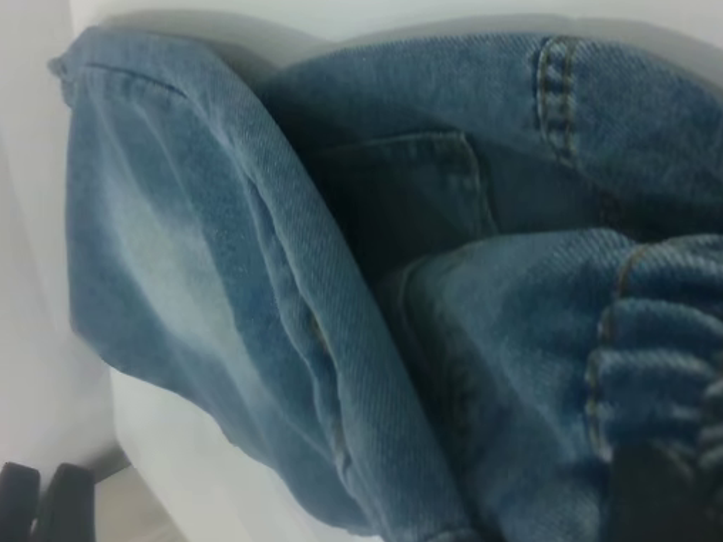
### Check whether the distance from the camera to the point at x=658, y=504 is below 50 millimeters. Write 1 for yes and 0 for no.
0

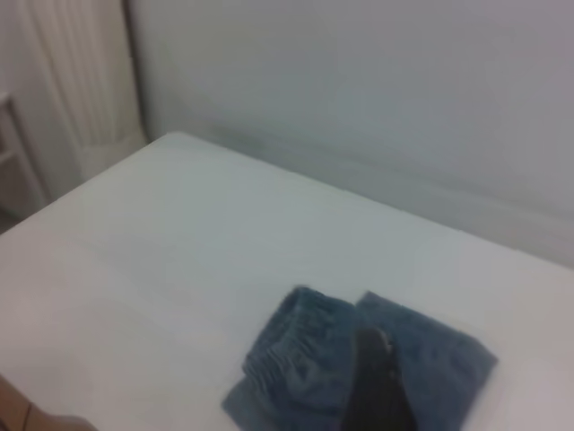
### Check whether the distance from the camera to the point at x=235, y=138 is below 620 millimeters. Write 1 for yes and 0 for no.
0

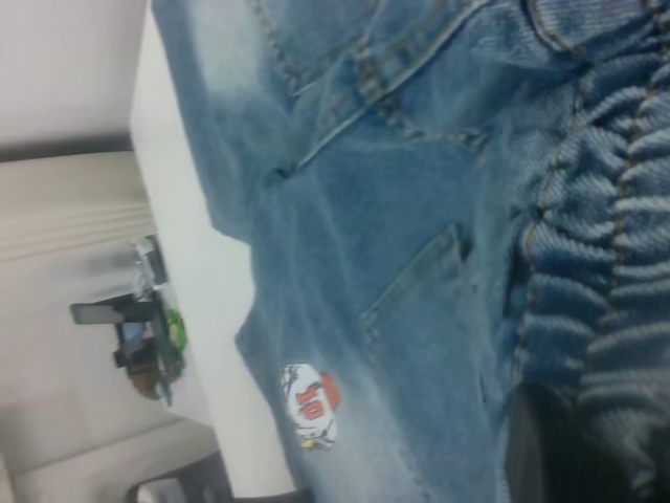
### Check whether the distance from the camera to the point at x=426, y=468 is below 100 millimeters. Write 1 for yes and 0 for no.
0

